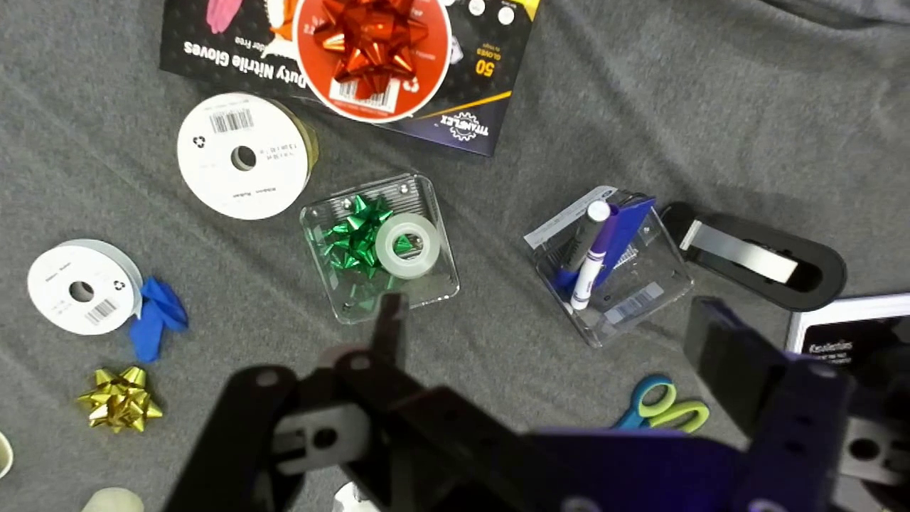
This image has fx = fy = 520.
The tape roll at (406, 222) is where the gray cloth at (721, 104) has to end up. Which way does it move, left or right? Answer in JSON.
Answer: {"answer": "left"}
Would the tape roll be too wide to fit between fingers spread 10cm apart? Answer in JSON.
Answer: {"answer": false}
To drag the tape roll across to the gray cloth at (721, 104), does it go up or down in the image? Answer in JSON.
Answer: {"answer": "up"}
